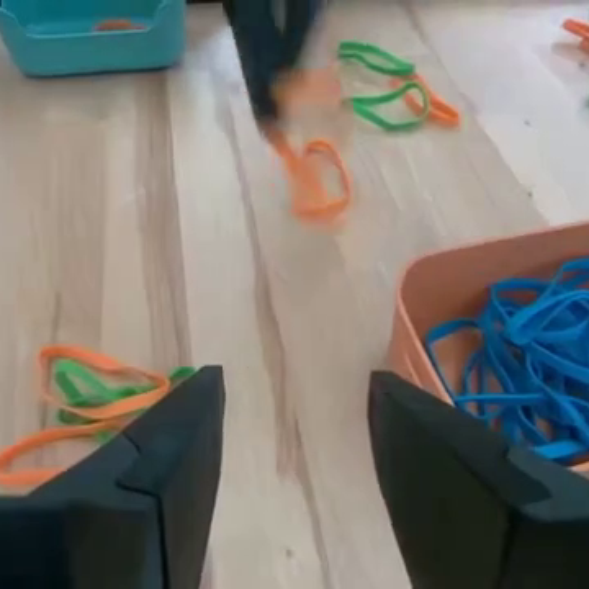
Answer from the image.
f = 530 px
Right or left: which way to slide the gripper toward the teal basket located at (58, 46)?
Answer:
Left, judging by the image.
Right or left: which way to slide the gripper toward the orange basket located at (442, 292)?
Answer:
Right, judging by the image.
In the picture from the camera on the wrist, what's the up/down difference between the teal basket located at (58, 46) and the gripper's direction line, in metres? A rough figure will do.
Answer:
About 0.09 m up.
How far must I push the gripper forward so the fingertips line up with the teal basket located at (58, 46), in metres? A rough figure will do.
Answer:
Around 0.35 m forward.
Camera distance of the orange basket located at (442, 292), in metres? A rough figure will do.
Answer:
Roughly 0.26 m from the viewpoint.
